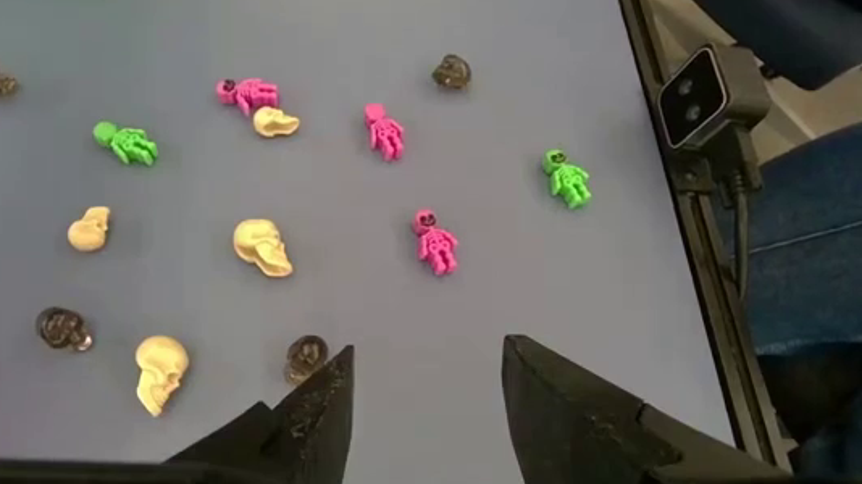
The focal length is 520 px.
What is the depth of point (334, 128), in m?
0.303
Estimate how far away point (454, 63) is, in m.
0.312
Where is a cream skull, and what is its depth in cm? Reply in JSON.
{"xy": [257, 234], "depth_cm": 25.3}
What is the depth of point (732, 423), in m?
0.249
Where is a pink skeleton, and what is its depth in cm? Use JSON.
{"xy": [436, 242], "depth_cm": 26.5}
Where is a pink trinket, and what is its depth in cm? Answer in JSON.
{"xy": [251, 94], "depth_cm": 29.7}
